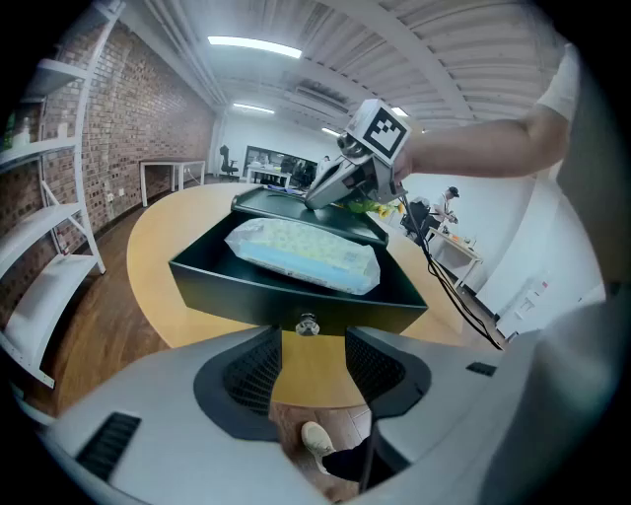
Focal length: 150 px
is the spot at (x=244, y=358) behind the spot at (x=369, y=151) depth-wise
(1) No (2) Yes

(1)

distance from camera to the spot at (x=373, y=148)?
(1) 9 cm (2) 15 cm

(2)

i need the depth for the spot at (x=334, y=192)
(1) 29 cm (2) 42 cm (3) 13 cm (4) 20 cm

(4)

